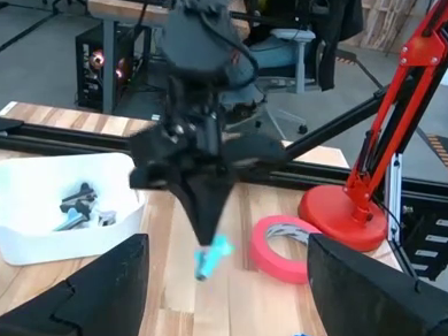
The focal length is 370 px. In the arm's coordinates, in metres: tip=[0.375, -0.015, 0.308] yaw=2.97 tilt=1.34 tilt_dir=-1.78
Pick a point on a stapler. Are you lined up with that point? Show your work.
Stapler: at (215, 253)
Where the gripper would land if lowered vertically: below the image
Error right in the image: about 0.040 m
Error up in the image: about 0.227 m
Image right, in the arm's axes = (cos(yaw), sin(yaw)) = (cos(2.97), sin(2.97)) = (-0.985, 0.171)
Image up, in the arm's axes = (-sin(yaw), cos(yaw)) = (-0.171, -0.985)
Move = error right * image right + error up * image up = 0.040 * (-0.985, 0.171) + 0.227 * (-0.171, -0.985) = (-0.078, -0.217) m
Target = tip + move = (0.375, -0.015) + (-0.078, -0.217) = (0.297, -0.232) m
Length of the move = sqrt((-0.078)^2 + (-0.217)^2) = 0.231 m
Lined up (within 0.02 m)? 0.231 >= 0.02, so no
